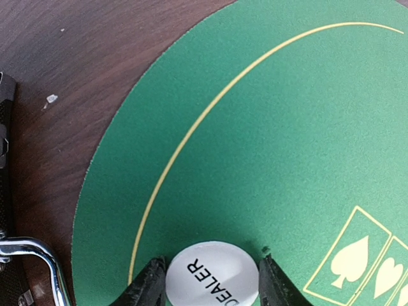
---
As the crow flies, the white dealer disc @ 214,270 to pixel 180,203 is four centimetres.
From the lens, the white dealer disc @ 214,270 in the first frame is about nine centimetres away.
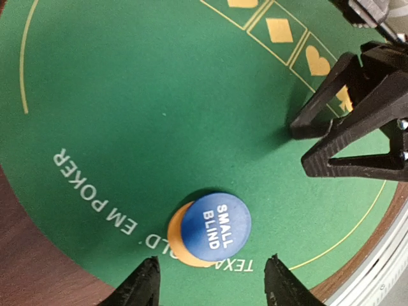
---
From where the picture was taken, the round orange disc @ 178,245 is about thirteen centimetres away.
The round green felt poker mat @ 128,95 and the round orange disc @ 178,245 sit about ten centimetres from each other.
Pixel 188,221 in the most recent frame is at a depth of thirteen centimetres.
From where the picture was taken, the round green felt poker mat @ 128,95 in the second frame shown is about thirteen centimetres away.
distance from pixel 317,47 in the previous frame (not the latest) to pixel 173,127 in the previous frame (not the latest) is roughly nine centimetres
